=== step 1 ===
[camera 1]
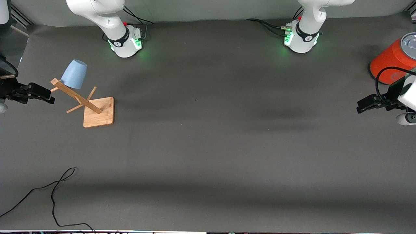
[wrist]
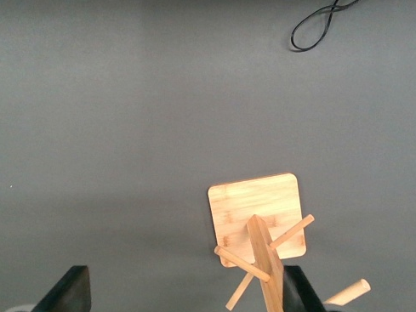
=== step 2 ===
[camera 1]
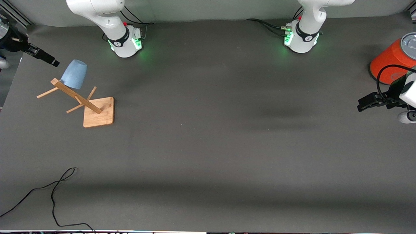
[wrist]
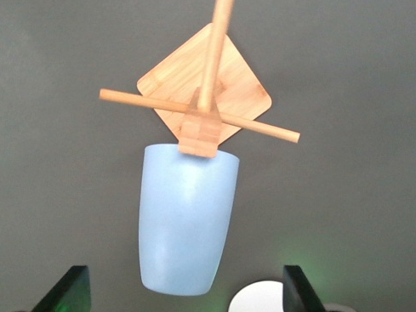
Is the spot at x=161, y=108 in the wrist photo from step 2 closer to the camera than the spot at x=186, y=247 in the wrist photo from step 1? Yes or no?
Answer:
yes
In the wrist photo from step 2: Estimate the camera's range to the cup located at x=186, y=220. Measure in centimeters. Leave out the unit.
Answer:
23
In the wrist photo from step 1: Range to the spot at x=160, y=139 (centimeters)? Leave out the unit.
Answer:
59
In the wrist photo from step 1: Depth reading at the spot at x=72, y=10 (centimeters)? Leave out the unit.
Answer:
56
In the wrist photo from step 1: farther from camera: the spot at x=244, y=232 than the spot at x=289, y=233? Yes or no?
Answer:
yes
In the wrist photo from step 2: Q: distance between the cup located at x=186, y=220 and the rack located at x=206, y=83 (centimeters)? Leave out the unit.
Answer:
9
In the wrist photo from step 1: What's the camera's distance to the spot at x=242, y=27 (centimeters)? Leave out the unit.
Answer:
56
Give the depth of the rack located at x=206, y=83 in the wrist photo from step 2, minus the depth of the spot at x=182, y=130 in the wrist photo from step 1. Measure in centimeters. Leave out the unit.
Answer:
-37
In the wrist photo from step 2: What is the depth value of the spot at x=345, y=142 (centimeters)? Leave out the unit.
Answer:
57
